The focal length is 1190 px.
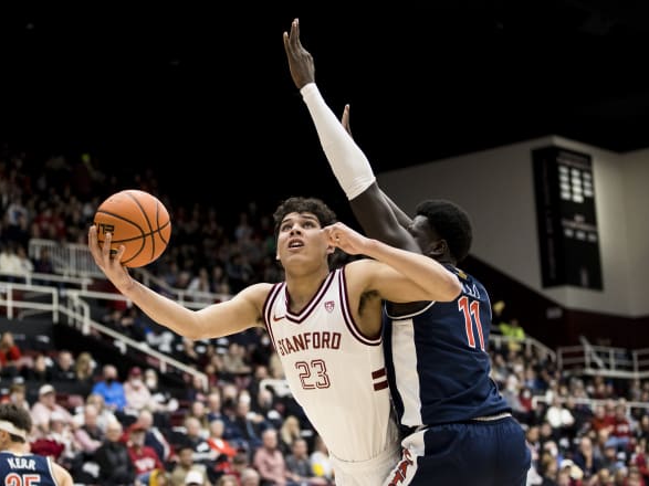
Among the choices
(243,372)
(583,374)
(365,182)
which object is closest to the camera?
(365,182)

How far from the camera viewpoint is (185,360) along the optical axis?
58.1 ft

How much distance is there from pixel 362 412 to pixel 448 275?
2.47 ft

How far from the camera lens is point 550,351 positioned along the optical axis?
2667 centimetres

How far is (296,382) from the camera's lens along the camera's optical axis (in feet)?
16.0

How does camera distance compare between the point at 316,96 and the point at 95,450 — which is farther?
the point at 95,450

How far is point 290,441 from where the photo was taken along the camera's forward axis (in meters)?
14.5

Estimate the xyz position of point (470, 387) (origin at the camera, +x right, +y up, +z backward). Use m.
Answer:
(0.56, -0.56, -4.59)

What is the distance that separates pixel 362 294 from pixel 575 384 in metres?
19.0

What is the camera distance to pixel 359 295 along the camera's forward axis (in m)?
4.71

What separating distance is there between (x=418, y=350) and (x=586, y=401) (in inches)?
683

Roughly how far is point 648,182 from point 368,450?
84.6 ft

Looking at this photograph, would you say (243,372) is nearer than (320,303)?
No

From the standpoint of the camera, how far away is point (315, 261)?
4.85 m

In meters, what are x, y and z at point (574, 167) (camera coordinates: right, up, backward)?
(5.85, 1.77, -27.84)

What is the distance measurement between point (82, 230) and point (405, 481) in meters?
17.6

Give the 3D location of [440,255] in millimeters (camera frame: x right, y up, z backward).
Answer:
(470, -51, -4803)

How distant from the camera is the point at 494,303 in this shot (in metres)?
28.6

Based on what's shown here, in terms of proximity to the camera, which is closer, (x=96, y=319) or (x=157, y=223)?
(x=157, y=223)

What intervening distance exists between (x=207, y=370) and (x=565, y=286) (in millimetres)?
12854

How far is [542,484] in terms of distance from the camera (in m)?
15.5

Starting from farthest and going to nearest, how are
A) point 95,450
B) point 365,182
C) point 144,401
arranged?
point 144,401 > point 95,450 > point 365,182

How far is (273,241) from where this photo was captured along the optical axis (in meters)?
26.3
